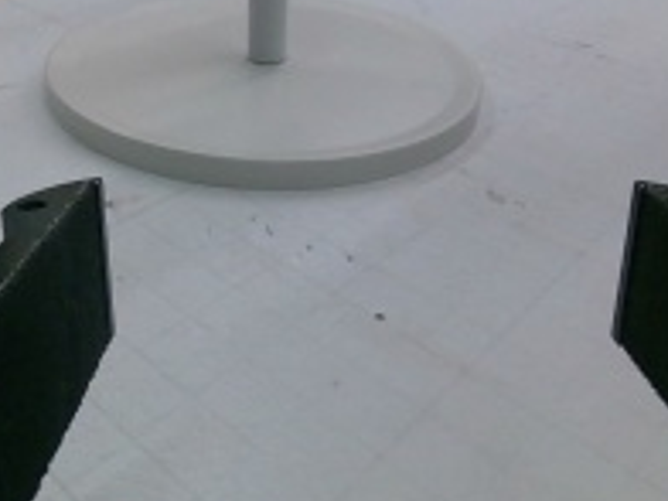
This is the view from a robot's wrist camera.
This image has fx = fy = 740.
[request] please estimate depth for the point at <512, 199>
a) 729 millimetres b) 1146 millimetres c) 463 millimetres d) 294 millimetres
[reply] d
[request] How far away does the point at <287, 287> sit from the point where this was shot?
a) 51 millimetres b) 110 millimetres c) 517 millimetres d) 239 millimetres
[reply] d
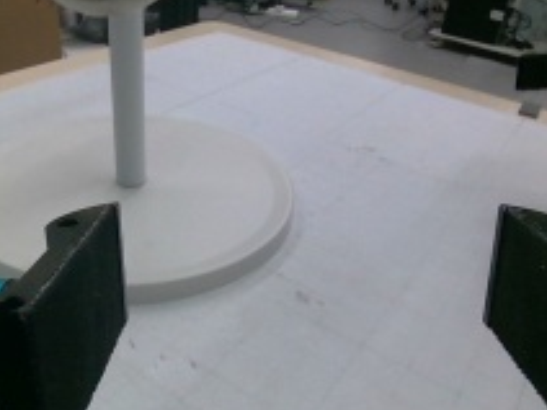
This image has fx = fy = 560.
[request] please estimate depth for the point at <60, 68>
a) 1306 millimetres b) 596 millimetres c) 882 millimetres
[reply] b
[request] How far away does the point at <365, 223> sit from the point where this was shot?
a) 988 millimetres b) 1614 millimetres c) 605 millimetres d) 370 millimetres
[reply] d
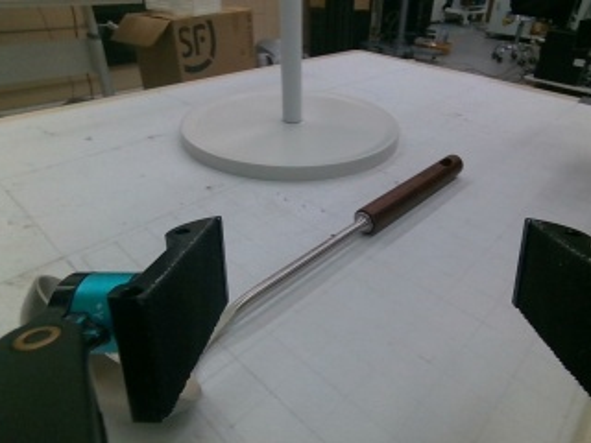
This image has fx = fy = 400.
[request] please estimate depth for the point at <157, 61>
a) 3284 millimetres b) 1862 millimetres c) 1056 millimetres
[reply] b
[request] How far away does the point at <285, 78> sit from the point where this was shot?
a) 371 millimetres b) 179 millimetres c) 768 millimetres
[reply] a
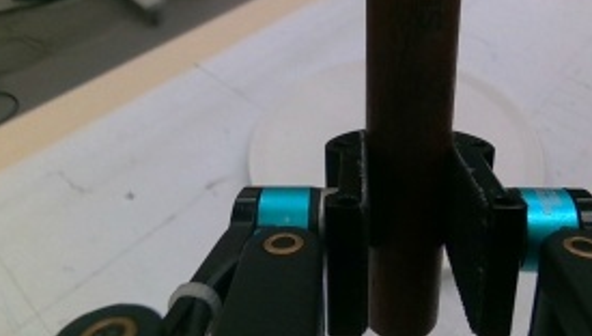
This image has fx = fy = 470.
[request] please estimate depth for the point at <132, 179>
a) 354 millimetres b) 201 millimetres
[reply] a
[request] How far away does the point at <392, 203> sit from the point where this was shot?
a) 96 millimetres b) 287 millimetres c) 199 millimetres d) 139 millimetres
[reply] a
